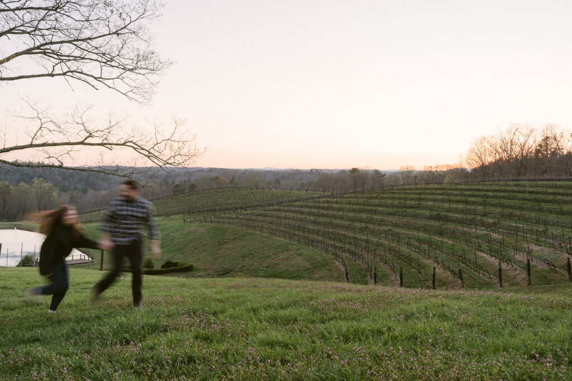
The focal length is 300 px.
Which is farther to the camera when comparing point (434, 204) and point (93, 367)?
point (434, 204)

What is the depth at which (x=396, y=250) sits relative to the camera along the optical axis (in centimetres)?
3177

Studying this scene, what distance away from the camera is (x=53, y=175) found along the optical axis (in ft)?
33.6

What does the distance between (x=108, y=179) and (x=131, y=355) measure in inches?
370

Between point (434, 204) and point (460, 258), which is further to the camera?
point (434, 204)

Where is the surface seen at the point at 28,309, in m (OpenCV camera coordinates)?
(-5.36, 2.48, 6.33)

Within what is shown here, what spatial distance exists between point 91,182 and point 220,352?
262 ft

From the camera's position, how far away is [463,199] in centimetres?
4934

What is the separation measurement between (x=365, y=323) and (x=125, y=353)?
3.05 meters

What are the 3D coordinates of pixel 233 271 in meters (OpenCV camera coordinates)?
(-6.63, 10.25, 38.62)

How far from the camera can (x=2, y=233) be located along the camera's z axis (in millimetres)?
75938

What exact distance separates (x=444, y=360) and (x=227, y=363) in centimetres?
218

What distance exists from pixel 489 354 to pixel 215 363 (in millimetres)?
2772

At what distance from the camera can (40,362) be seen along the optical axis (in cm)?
354

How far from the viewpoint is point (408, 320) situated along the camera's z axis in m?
4.38

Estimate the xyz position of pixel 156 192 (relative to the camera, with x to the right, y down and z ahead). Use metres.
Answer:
(-4.23, 0.06, 9.95)

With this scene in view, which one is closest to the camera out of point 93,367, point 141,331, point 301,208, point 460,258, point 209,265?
point 93,367

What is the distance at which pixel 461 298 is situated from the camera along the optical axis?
6930mm

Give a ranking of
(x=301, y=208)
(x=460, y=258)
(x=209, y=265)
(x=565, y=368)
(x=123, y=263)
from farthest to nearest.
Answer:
(x=301, y=208), (x=209, y=265), (x=460, y=258), (x=123, y=263), (x=565, y=368)

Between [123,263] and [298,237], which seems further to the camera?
[298,237]

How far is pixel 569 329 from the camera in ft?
11.3

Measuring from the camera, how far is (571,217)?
33.4 metres

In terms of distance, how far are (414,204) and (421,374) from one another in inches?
2064
